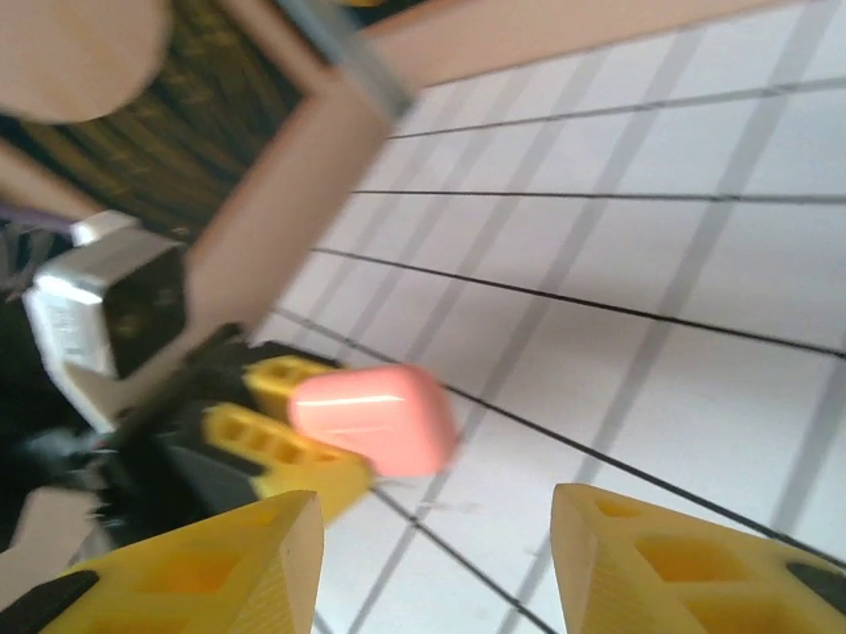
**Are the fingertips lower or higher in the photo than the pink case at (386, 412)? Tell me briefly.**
The fingertips are lower in the photo.

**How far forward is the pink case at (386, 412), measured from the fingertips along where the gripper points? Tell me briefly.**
The pink case: 7.4 cm.

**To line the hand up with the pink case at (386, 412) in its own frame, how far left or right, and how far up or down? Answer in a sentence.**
Go 1.4 cm to the left and 3.2 cm down.

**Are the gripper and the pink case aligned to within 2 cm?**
no

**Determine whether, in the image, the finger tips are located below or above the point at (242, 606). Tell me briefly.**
The finger tips appear above the point at (242, 606) in the image.

